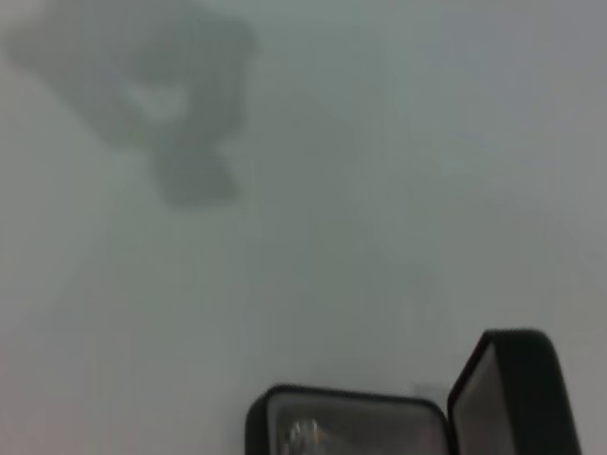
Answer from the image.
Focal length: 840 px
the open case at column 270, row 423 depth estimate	253 millimetres
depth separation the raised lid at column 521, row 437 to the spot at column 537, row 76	199 millimetres
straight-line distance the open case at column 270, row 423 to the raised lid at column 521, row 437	74 millimetres
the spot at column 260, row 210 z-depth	300 millimetres
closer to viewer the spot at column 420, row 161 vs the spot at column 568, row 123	the spot at column 420, row 161
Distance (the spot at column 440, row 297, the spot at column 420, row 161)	62 millimetres
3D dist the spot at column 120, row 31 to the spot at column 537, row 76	212 millimetres
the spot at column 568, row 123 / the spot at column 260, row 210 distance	185 millimetres
